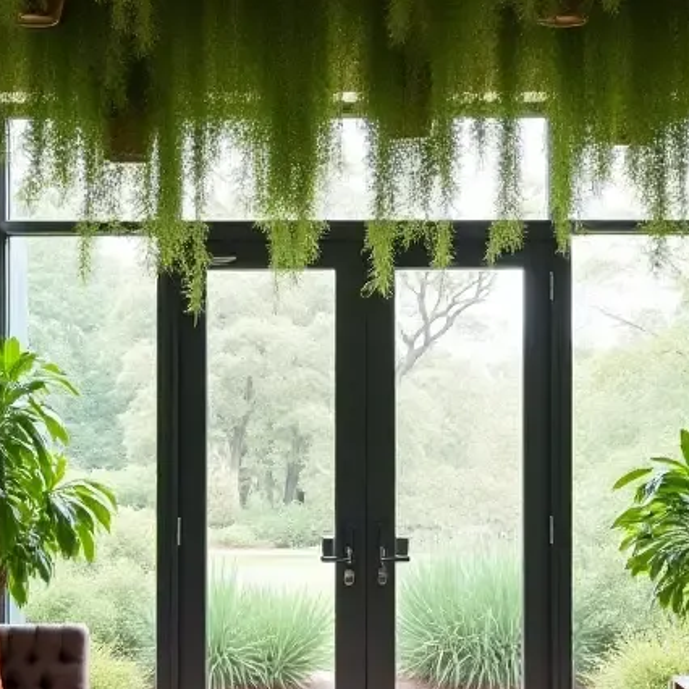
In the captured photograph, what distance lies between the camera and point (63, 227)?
24.3 ft

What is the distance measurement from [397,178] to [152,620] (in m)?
4.65

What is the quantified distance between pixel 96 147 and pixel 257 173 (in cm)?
28

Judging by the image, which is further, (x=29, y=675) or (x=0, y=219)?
(x=0, y=219)

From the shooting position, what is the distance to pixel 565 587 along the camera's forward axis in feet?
24.1

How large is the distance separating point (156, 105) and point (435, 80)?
0.47 m

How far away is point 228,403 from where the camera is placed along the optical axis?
7371 mm

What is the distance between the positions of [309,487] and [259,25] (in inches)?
187

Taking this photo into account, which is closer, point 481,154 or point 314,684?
point 481,154

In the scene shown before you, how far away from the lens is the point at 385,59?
108 inches

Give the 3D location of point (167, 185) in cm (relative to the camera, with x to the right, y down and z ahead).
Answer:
(-30, -27, 286)

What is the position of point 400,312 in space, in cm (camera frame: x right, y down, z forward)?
(24, -14, 739)

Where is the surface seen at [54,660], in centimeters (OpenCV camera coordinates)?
(-108, 118, 632)

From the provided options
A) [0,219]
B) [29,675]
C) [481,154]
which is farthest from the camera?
[0,219]

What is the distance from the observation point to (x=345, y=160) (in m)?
3.08

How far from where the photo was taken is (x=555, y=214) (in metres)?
2.96

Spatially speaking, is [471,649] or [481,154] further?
[471,649]

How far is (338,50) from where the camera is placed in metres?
2.78

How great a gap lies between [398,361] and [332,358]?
0.29 metres

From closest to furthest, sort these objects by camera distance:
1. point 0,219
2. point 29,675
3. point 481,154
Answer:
point 481,154 → point 29,675 → point 0,219

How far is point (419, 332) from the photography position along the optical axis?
7.39 m

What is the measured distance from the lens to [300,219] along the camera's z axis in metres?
2.95

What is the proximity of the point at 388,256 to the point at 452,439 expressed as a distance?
4.29 metres
